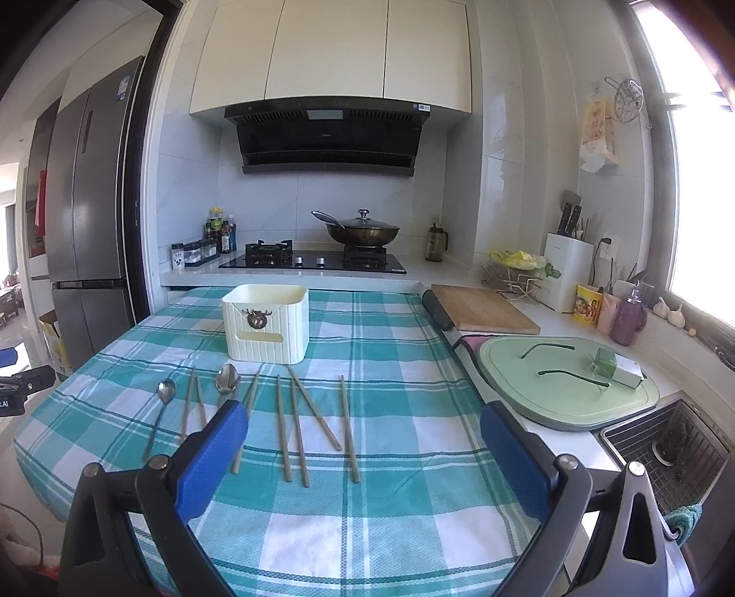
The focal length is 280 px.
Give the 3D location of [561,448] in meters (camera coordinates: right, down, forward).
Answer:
(0.249, 0.164, 0.261)

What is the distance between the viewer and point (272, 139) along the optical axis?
1.114m

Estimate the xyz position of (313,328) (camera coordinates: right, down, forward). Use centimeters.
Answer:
(-12.4, 2.6, 69.9)

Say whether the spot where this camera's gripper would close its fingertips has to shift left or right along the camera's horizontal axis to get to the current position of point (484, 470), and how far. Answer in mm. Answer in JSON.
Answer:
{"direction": "right", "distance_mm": 156}

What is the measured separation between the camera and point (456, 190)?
47.04 inches

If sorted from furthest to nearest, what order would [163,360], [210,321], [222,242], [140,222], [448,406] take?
[222,242], [140,222], [210,321], [163,360], [448,406]

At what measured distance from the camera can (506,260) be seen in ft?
2.841

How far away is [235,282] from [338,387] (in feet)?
2.247

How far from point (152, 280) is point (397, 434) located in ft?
3.487

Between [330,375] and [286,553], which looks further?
[330,375]

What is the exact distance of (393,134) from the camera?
111.3 cm

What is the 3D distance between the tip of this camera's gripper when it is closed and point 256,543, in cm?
22.8

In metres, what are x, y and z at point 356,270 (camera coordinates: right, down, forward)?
(-0.025, -0.178, 1.054)

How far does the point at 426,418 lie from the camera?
0.412 meters

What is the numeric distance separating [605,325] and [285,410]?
866 millimetres

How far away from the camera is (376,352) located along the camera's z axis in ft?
1.988

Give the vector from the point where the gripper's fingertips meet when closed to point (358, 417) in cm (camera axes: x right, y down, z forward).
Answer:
(-0.8, 11.6, 28.2)

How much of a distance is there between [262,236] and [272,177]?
0.334m

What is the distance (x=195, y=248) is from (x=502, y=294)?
1229 millimetres

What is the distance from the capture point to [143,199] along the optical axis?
753 mm

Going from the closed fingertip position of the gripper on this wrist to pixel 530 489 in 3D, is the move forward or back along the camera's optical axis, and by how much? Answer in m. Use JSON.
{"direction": "back", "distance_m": 0.062}

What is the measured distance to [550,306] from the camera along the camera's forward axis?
0.793 m

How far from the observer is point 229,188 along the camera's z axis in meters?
1.341

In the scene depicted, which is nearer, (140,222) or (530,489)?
(530,489)

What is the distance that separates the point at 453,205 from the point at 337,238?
59.1 cm

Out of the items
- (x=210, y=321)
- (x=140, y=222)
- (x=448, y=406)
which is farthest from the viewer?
(x=140, y=222)
